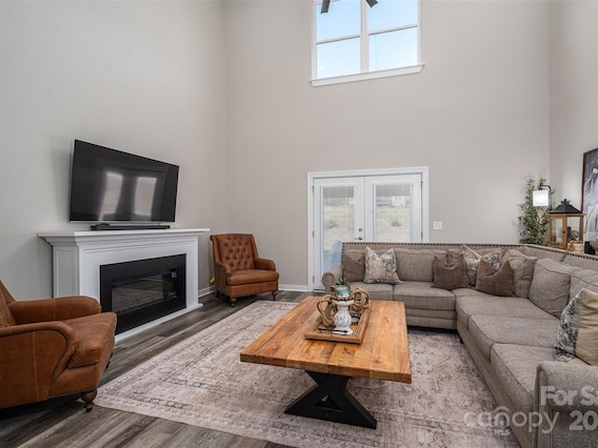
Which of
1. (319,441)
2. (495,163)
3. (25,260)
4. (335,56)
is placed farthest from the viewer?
(335,56)

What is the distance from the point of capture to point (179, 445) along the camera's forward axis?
5.54 feet

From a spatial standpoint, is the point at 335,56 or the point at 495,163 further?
the point at 335,56

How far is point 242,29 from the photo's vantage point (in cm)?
568

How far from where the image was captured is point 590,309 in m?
1.40

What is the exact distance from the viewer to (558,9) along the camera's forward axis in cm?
395

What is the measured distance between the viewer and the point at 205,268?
531 cm

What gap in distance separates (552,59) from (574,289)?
3.73m

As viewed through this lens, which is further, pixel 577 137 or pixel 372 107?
pixel 372 107

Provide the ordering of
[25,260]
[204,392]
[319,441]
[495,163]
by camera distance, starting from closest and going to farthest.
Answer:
1. [319,441]
2. [204,392]
3. [25,260]
4. [495,163]

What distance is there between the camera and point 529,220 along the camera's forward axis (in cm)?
423

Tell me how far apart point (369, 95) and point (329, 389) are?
15.0ft

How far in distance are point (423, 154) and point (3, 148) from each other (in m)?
4.93

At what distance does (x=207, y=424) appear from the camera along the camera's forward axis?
1.86 metres

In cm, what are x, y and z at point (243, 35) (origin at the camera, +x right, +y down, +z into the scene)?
(-101, -349, 569)

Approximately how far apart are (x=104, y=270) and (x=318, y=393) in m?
2.53

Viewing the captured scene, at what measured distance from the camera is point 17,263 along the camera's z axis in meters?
2.76

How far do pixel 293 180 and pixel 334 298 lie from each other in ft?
11.7

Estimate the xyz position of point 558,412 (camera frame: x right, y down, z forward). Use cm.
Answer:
(102, 74, 115)

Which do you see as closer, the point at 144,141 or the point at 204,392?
the point at 204,392

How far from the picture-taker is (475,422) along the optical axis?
5.83ft

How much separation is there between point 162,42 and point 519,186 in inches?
218

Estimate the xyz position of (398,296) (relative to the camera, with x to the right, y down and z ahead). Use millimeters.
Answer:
(1092, 787, 3280)
